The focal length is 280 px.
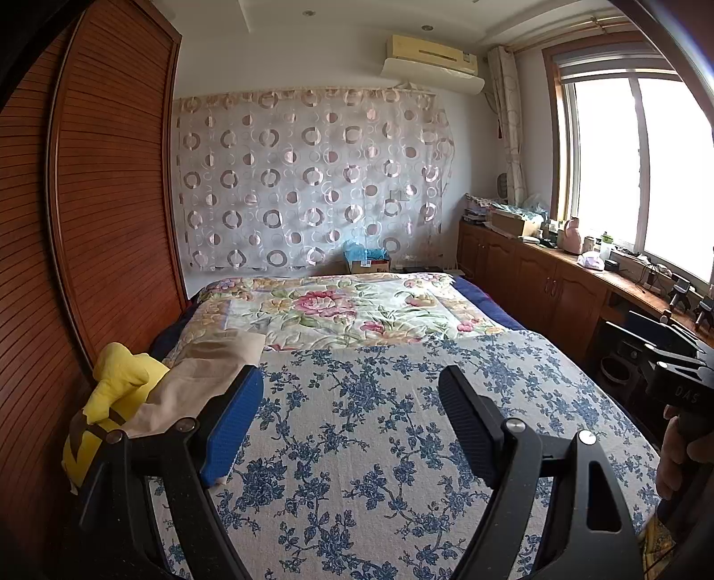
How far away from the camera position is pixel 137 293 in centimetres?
75.7

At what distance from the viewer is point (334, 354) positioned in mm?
430

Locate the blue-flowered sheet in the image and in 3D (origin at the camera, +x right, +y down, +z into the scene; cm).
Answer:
(366,424), at (1.9, 14.5, 29.9)

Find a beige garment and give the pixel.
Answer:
[193, 383]

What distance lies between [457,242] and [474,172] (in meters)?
0.65

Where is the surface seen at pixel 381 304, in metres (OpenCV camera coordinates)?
(0.142, 0.018, 1.227)

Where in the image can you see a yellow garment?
[117, 392]

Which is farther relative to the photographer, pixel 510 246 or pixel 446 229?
pixel 446 229

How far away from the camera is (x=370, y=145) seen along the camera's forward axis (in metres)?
1.82

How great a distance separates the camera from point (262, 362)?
40.4 cm

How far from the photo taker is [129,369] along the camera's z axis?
0.40 meters

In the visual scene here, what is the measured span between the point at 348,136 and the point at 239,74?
1.00 m

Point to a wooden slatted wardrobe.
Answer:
(89,223)

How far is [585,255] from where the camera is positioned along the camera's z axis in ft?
3.55

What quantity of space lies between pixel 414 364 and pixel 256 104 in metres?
2.04

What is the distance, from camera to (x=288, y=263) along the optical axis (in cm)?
208.1

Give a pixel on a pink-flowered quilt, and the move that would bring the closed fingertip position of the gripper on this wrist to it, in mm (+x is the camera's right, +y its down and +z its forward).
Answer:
(347,312), offset (-10, 15, 1009)

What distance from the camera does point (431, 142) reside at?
1.87 m

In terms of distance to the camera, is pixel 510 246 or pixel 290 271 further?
pixel 290 271

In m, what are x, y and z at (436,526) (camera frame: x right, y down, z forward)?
(0.077, 0.202, 0.176)

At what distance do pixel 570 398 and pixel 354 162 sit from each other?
1.97 m
